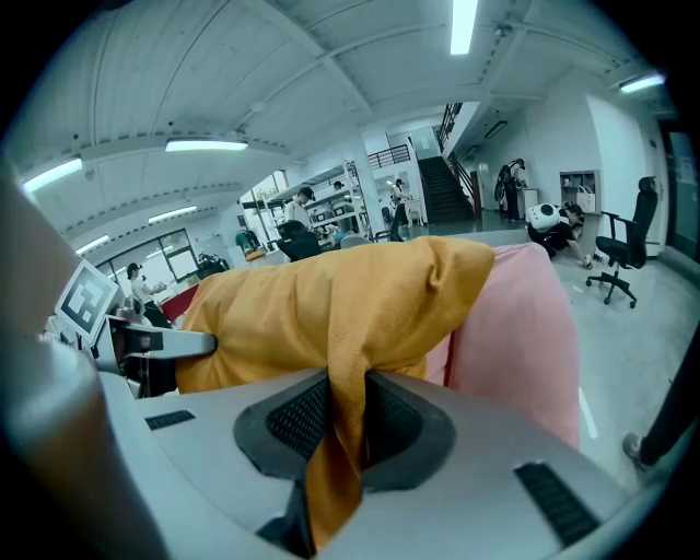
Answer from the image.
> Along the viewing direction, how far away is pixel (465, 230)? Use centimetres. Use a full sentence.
In camera coordinates, pixel (465, 230) has a depth of 278 cm.
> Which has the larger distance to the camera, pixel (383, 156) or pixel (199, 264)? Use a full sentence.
Of pixel (383, 156) and pixel (199, 264), the camera is farther from pixel (383, 156).
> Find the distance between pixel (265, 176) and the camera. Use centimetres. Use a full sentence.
Pixel (265, 176) appears at a camera distance of 338 cm.
